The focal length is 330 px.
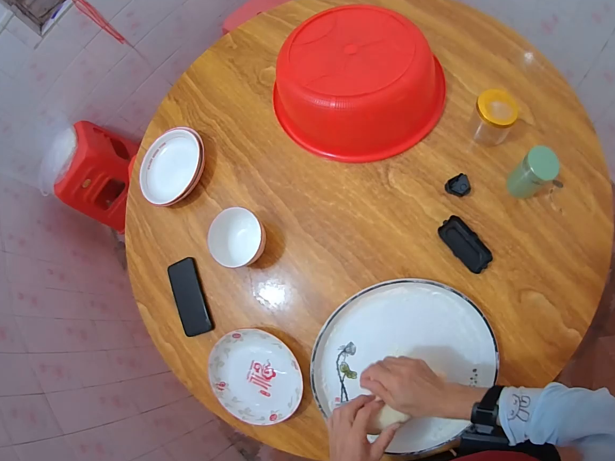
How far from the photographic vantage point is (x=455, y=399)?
363mm

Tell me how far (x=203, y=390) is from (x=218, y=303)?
21.8 cm

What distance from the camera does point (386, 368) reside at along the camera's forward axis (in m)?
0.427

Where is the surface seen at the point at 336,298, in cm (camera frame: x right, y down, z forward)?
(5.4, 12.8, 61.0)

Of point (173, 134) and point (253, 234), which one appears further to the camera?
point (173, 134)

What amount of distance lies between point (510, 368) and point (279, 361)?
453mm

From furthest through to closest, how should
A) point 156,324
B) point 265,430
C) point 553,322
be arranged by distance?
point 156,324
point 265,430
point 553,322

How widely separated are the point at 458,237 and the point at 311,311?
31.1cm

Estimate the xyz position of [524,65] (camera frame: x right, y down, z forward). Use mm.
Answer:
(529, -411, 606)

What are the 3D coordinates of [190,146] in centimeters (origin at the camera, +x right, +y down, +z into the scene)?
(-27.6, -19.4, 71.8)

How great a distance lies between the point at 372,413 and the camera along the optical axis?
40.9 cm

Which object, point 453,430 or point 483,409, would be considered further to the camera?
point 453,430

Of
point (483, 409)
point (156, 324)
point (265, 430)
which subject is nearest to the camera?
point (483, 409)

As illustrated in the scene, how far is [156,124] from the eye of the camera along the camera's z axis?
83.3 centimetres

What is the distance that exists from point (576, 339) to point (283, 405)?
0.616 meters

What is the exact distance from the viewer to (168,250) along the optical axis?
0.728 meters

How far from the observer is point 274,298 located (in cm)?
63.9

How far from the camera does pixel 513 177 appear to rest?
520mm

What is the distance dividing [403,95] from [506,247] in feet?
1.153

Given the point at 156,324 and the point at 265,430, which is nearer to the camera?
the point at 265,430

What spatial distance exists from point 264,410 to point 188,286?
31.3cm

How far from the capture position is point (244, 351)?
0.632m

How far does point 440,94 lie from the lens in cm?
62.0
